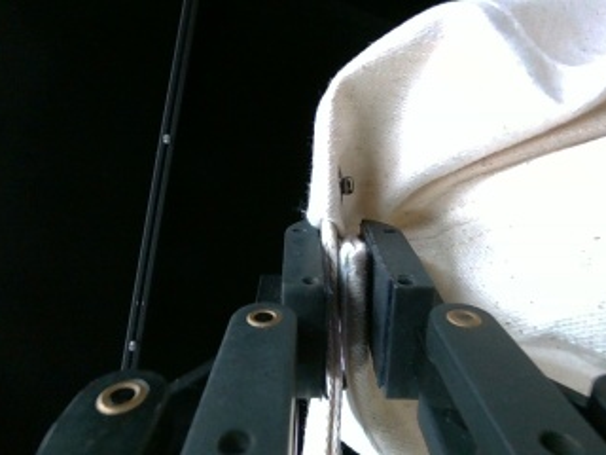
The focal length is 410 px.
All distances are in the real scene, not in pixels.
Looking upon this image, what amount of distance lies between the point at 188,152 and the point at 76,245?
0.371 meters

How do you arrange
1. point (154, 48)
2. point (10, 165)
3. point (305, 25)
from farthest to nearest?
point (305, 25) → point (154, 48) → point (10, 165)

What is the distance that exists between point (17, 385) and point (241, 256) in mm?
622

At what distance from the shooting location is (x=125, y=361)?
104.0cm

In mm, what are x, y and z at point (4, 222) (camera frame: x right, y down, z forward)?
(-716, -11, 984)

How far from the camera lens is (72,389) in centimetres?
102.1

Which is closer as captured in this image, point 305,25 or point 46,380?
point 46,380

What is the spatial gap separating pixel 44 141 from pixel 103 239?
10.98 inches

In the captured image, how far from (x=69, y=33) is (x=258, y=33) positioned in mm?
504

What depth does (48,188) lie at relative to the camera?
3.327 feet

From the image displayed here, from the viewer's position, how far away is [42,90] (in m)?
1.015

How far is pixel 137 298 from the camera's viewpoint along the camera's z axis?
1056 millimetres

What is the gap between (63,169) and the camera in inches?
40.37

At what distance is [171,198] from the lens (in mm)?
1111

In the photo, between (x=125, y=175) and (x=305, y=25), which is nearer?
(x=125, y=175)

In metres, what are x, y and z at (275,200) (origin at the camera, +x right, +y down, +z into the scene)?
(-0.080, -0.081, 1.219)

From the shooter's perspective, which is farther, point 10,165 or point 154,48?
point 154,48

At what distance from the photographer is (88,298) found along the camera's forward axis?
40.80 inches

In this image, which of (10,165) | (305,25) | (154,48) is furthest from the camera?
(305,25)

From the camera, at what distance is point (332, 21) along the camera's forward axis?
1.309 metres

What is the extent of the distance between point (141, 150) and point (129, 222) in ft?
0.629

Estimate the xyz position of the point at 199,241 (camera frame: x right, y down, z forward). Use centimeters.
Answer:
(-28.3, 3.9, 113.5)

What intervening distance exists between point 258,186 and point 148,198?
0.997 ft
